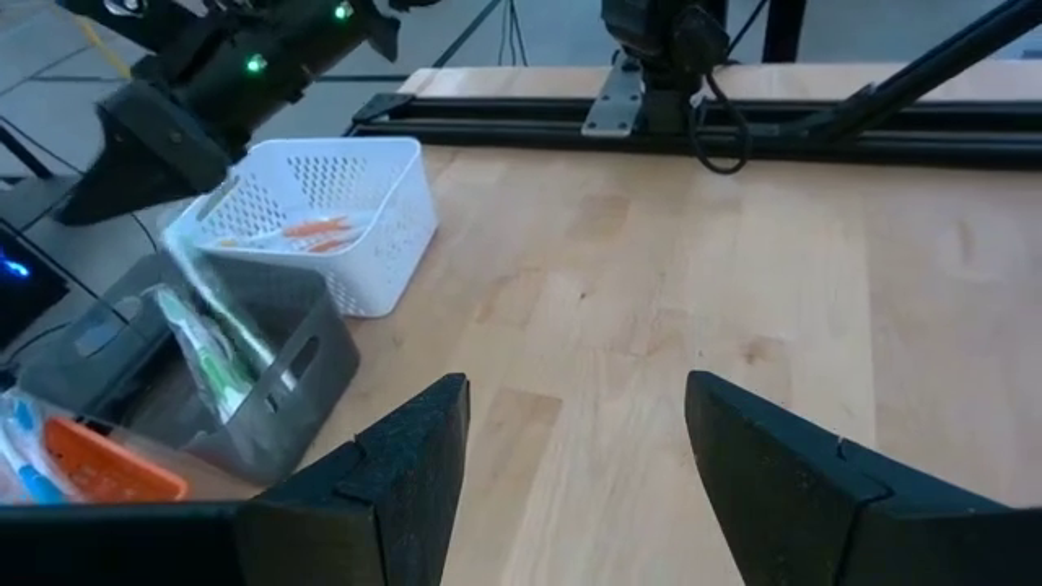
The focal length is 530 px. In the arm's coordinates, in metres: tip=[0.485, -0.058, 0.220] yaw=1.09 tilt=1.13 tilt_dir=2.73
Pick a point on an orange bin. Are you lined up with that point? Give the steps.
Orange bin: pixel (114, 477)
Where the gripper would land if it went straight down: below the image
Gap right in the image ≈ -0.321 m
Gap up in the image ≈ 0.098 m
Image right, in the arm's axes = (cos(yaw), sin(yaw)) = (cos(1.09), sin(1.09)) = (0.462, 0.887)
Image up, in the arm's axes = (-sin(yaw), cos(yaw)) = (-0.887, 0.462)
Move = gap right × image right + gap up × image up = -0.321 × (0.462, 0.887) + 0.098 × (-0.887, 0.462) = (-0.235, -0.239) m
Target = tip + move = (0.485, -0.058) + (-0.235, -0.239) = (0.250, -0.297) m
Distance to move = √((-0.235)² + (-0.239)²) = 0.335 m
Lined up (within 0.02 m)? 0.335 ≥ 0.02, so no
